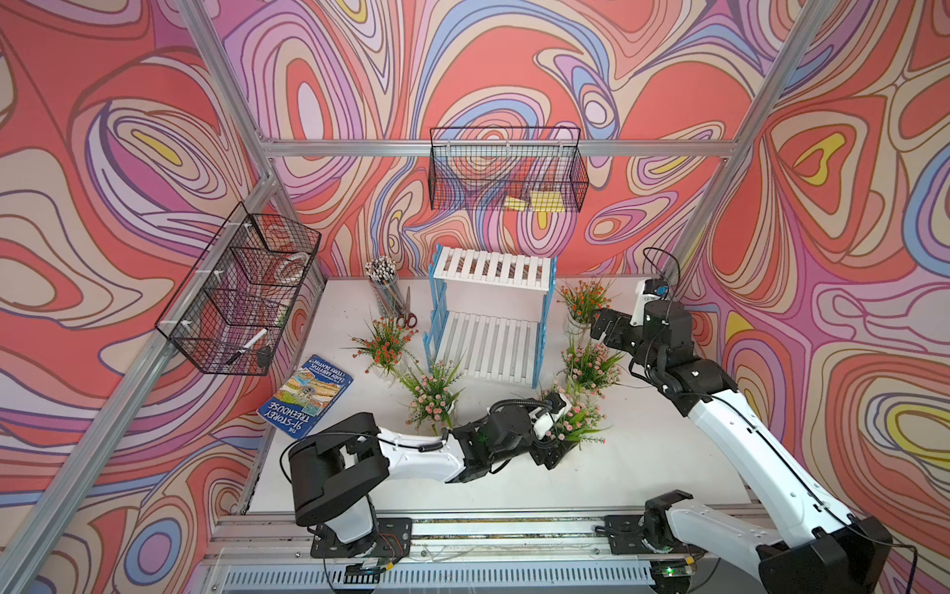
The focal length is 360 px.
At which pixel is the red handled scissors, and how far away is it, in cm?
(408, 320), 111.4 cm
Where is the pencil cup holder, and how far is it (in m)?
(380, 271), 0.986 m
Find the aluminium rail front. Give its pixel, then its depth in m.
(569, 552), 0.740 m
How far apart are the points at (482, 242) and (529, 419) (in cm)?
68.0
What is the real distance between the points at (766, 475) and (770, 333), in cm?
53.0
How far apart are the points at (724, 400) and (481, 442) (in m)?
0.378
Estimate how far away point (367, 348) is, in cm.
88.0
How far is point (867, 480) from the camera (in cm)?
62.6
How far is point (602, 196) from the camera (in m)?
1.044
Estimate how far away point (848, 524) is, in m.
0.393
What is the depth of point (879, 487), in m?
0.607
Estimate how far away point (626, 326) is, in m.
0.679
